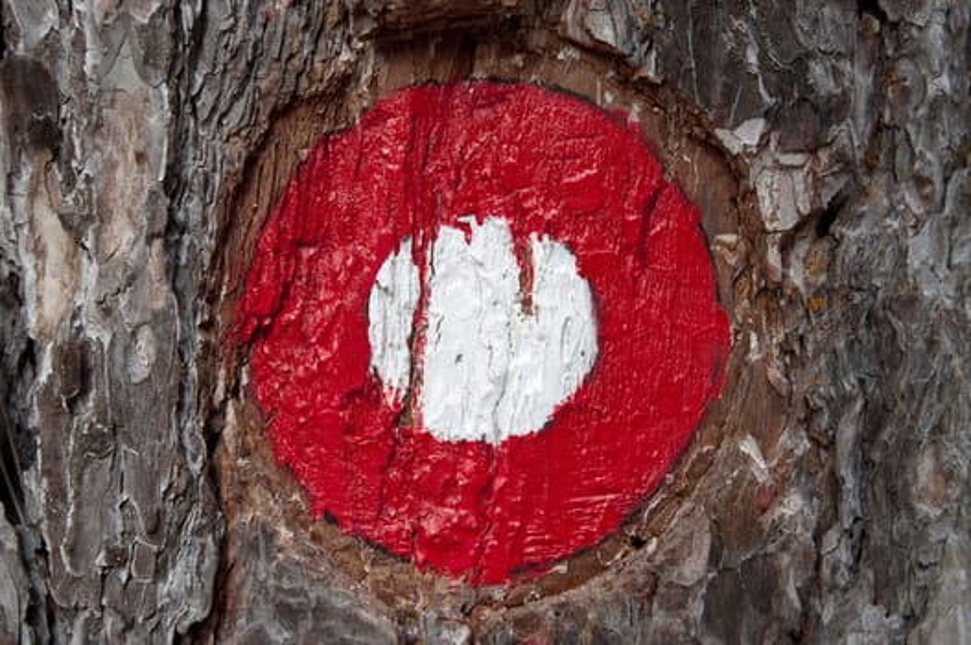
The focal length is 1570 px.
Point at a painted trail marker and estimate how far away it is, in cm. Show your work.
Position in the image: (481, 327)
Edge pixels: (467, 577), (496, 83)
Size in pixels = √((496 − 467)² + (577 − 83)²) = 495 px
True size ≈ 11.3 cm
Distance from the camera = focal length × true size / size in pixels = 1570 × 11.3 / 495 = 35.8 cm
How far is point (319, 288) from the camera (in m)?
0.357
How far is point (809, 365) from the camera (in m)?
0.356
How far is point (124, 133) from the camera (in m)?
0.341
